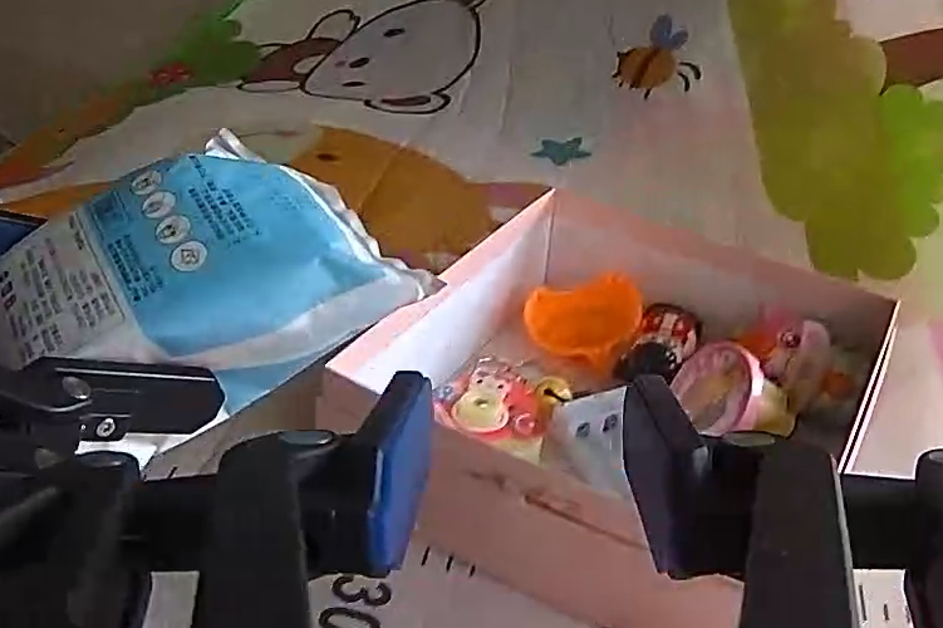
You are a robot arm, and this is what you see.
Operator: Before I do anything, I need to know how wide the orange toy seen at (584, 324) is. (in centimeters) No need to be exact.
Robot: Close to 6 cm.
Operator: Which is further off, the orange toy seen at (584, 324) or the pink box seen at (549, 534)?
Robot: The orange toy lies farther out.
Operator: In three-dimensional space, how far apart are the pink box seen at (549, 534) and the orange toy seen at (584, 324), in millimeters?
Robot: Estimated: 168 mm.
